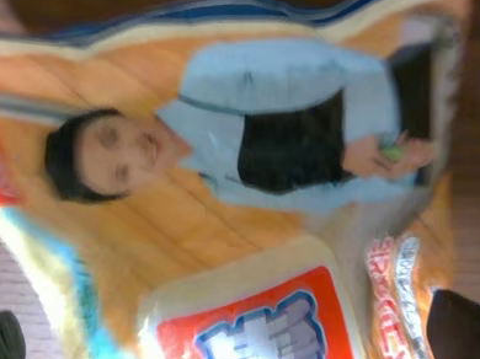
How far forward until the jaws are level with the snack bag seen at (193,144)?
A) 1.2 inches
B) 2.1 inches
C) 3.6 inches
A
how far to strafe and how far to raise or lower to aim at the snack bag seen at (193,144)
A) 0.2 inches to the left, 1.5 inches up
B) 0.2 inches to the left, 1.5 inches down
A
